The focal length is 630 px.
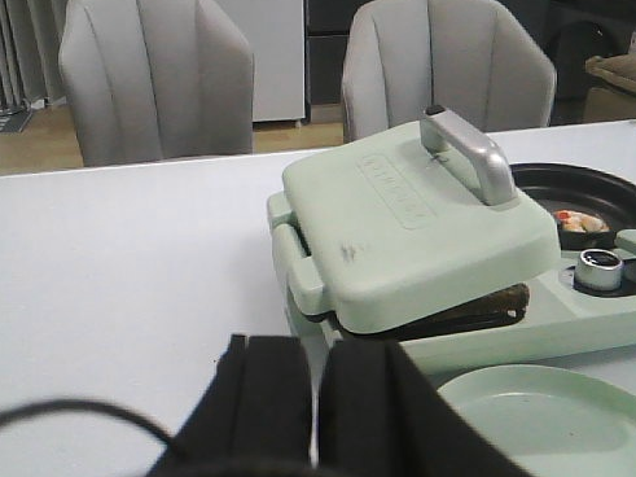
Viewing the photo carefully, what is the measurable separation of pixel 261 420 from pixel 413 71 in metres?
1.43

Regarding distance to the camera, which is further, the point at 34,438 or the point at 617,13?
the point at 617,13

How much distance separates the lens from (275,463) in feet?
0.25

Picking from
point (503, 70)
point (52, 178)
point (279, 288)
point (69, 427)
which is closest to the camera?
point (69, 427)

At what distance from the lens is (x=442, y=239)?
44.4 cm

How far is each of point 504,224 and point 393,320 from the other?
103 mm

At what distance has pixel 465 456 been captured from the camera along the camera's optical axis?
7.4cm

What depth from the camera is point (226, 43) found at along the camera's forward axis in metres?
1.66

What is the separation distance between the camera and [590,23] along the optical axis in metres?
2.16

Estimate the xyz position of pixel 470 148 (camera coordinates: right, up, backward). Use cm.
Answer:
(11.4, 6.7, -47.1)

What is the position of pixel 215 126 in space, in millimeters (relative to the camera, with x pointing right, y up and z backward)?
(-284, 311, -1762)

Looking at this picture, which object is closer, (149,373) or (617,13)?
(149,373)

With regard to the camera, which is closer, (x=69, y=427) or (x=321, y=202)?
(x=69, y=427)

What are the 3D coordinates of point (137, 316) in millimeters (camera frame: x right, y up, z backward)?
(-162, -71, -577)

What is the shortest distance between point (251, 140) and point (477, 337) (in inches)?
55.19

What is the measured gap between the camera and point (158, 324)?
564 millimetres

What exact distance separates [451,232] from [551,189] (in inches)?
10.86

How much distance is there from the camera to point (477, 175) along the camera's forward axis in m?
0.47

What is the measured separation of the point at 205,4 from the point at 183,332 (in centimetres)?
133.7

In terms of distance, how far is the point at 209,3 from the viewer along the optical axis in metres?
1.69

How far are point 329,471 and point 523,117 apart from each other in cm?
143.8

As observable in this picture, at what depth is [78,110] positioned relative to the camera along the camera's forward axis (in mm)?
1545

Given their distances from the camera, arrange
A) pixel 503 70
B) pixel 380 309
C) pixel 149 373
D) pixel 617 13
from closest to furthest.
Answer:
1. pixel 380 309
2. pixel 149 373
3. pixel 503 70
4. pixel 617 13
